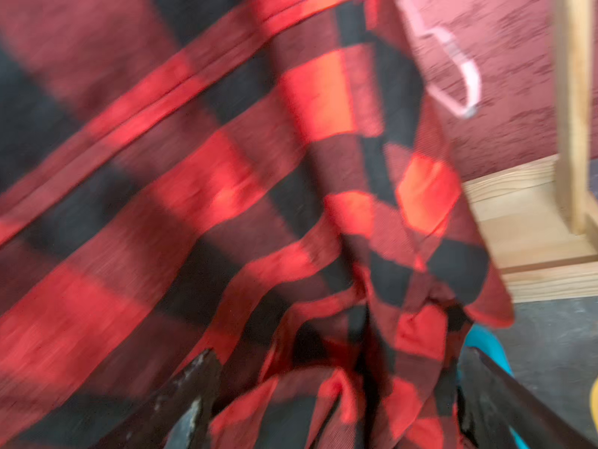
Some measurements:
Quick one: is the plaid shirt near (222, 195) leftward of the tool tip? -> Yes
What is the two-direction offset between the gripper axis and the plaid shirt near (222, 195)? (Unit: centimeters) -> Go 6.3 cm left and 3.8 cm up.
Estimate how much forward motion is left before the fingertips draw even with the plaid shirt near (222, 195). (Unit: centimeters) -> 6.4 cm more.
